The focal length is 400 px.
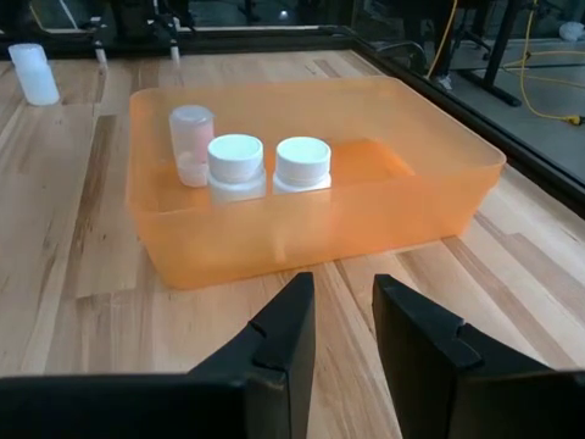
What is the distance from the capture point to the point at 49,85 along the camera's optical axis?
0.467m

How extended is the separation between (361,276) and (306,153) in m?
0.091

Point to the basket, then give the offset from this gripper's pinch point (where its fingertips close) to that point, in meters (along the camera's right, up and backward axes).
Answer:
(305, 232), offset (-0.007, 0.011, -0.141)

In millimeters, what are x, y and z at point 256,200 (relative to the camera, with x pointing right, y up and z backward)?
(-19, 10, -219)

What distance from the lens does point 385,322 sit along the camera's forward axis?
9.0 cm

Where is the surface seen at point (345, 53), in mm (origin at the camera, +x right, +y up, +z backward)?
(95, 295, -699)

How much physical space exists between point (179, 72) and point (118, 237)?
0.364m

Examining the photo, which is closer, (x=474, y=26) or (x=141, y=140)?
(x=141, y=140)

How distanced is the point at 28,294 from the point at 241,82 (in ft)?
1.323

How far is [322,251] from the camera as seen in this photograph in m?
0.269

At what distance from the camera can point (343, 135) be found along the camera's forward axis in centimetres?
41.9

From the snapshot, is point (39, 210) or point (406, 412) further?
point (39, 210)

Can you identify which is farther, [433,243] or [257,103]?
[257,103]

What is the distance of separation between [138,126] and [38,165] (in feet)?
0.429

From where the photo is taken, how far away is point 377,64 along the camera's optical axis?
64.3 centimetres

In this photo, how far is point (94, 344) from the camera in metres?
0.223

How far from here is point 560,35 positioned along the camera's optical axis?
12.280ft

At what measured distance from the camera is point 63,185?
34.4 centimetres
